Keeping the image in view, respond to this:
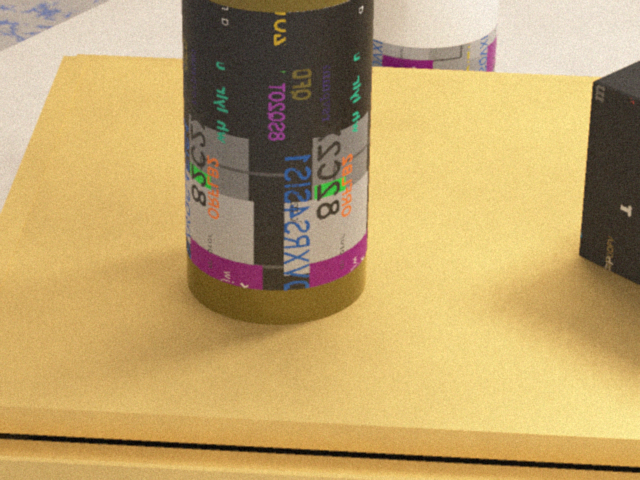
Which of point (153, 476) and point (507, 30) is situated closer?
point (153, 476)

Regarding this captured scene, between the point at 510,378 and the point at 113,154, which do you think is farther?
the point at 113,154

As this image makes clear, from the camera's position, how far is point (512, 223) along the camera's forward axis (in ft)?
3.023

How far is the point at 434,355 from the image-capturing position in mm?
835

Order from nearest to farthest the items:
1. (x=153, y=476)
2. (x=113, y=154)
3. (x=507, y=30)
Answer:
(x=153, y=476)
(x=113, y=154)
(x=507, y=30)

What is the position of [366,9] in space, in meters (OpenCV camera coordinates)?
(0.016, -0.082, 0.810)

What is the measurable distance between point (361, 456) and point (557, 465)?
0.090m

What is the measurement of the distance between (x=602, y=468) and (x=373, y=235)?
0.667 ft

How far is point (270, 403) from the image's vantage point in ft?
2.647

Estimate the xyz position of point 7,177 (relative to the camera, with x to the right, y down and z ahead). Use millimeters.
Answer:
(-180, -36, 1317)

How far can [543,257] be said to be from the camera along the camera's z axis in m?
0.898

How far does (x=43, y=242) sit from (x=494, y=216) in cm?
18.1

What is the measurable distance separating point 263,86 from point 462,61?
343mm

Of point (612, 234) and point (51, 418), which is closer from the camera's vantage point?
point (51, 418)

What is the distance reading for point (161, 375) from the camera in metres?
0.821

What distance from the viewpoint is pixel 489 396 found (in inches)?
31.99

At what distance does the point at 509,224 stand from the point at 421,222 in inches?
1.39

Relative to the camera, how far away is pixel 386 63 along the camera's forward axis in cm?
113.3

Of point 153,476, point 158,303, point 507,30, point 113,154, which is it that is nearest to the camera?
point 153,476

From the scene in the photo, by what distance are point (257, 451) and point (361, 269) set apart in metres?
0.213

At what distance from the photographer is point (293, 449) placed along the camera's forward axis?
105.7cm

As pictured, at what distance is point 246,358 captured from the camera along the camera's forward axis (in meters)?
0.832

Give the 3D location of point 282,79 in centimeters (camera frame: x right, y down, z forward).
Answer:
(-1.3, -5.6, 80.2)
